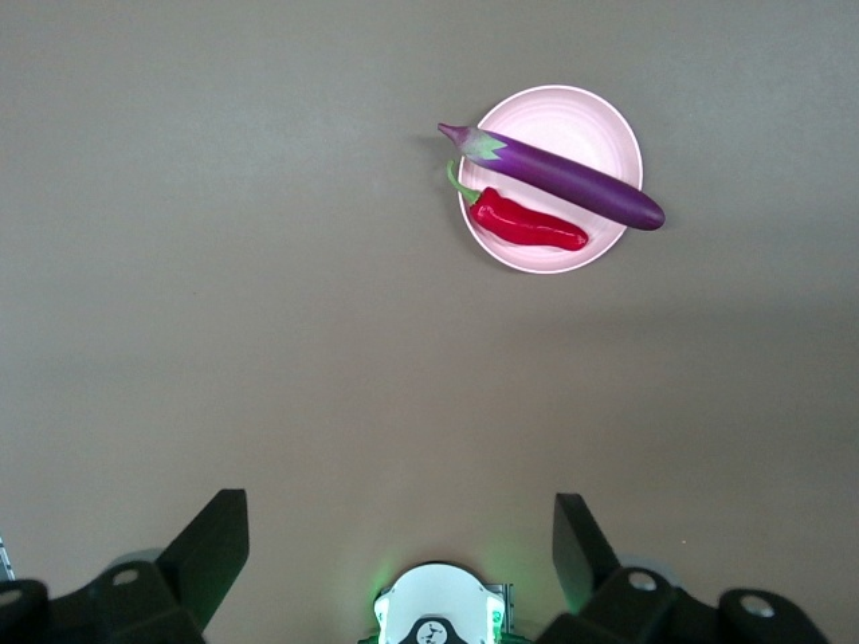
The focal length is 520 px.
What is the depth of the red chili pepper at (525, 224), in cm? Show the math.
Real size ≈ 14.5 cm
Edge pixels: (459, 191), (575, 250)
Apparent size = √((575 − 459)² + (250 − 191)²) = 130 px
Distance from the camera = focal length × real size / apparent size = 520 × 14.5 / 130 = 58.0 cm
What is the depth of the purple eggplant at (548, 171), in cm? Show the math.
Real size ≈ 25.1 cm
Edge pixels: (439, 127), (664, 219)
Apparent size = √((664 − 439)² + (219 − 127)²) = 243 px
Distance from the camera = focal length × real size / apparent size = 520 × 25.1 / 243 = 53.7 cm
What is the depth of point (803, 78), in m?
0.543
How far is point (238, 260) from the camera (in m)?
0.632
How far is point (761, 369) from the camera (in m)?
0.635
